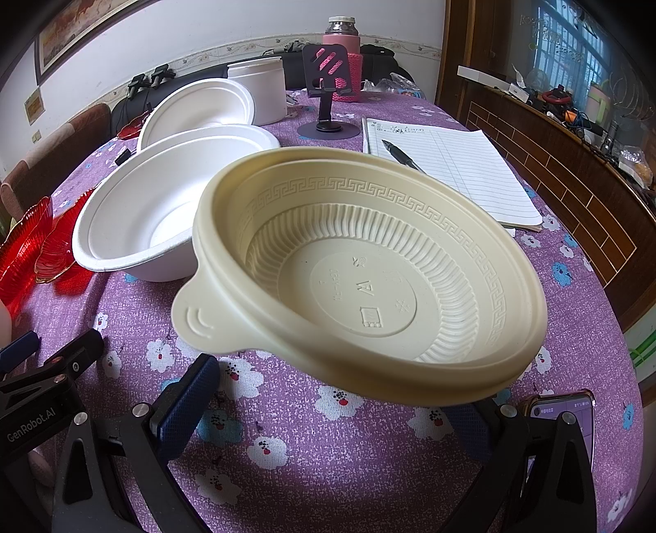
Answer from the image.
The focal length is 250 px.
* **the spot at pixel 392,291 camera distance:** 11.5 cm
* **Euclidean distance the spot at pixel 158,210 to the spot at pixel 392,291:** 19.3 cm
* **the spot at pixel 231,186 depth from viewpoint:** 9.1 cm
* **sensor-to-spot at pixel 419,228 distance:** 12.2 cm
* **the spot at pixel 158,210 depth value:** 17.4 cm
* **camera depth of the spot at pixel 178,182:** 17.8 cm
* **lens-to-spot at pixel 227,358 distance:** 11.4 cm
